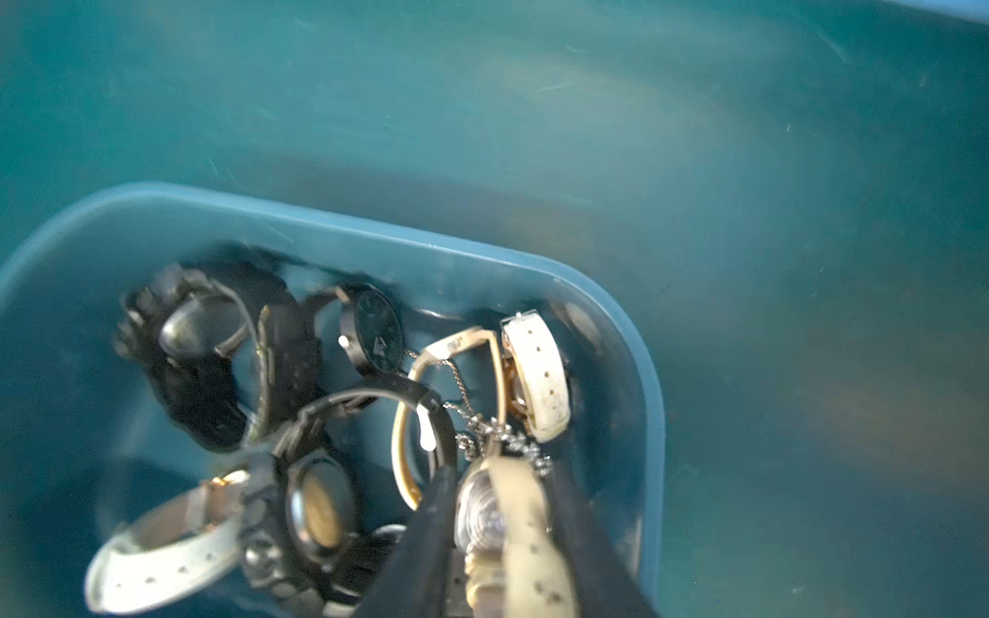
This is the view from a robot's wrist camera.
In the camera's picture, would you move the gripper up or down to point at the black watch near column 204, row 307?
Up.
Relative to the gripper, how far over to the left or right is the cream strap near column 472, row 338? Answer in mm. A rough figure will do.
Left 10 mm.
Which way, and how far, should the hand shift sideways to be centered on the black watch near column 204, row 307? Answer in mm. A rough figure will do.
Left 127 mm.
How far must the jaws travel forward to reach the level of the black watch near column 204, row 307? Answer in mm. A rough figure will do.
Around 70 mm.
